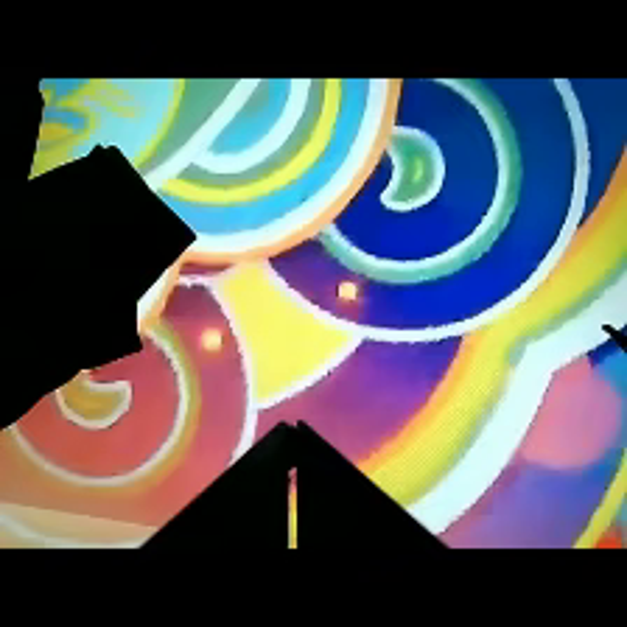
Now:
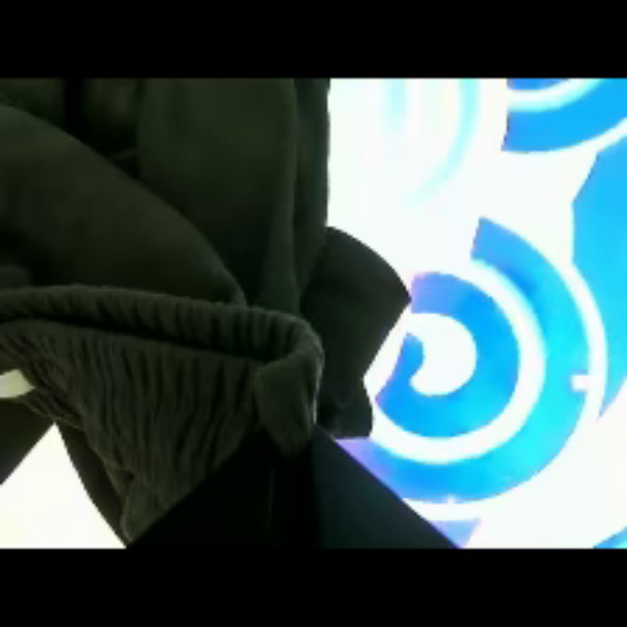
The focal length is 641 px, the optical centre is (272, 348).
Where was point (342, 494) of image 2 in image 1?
on the gripper
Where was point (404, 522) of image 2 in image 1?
on the gripper
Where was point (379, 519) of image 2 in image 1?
on the gripper
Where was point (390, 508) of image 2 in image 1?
on the gripper
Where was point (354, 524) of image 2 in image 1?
on the gripper
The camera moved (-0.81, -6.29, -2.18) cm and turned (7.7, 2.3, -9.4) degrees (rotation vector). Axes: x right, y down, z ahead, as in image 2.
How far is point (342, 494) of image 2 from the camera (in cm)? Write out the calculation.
Match in image 1: it moves with the camera, so can't triangulate
Estimated depth ≈ 12.1 cm
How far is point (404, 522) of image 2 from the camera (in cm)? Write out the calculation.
Match in image 1: it moves with the camera, so can't triangulate
Estimated depth ≈ 11.3 cm
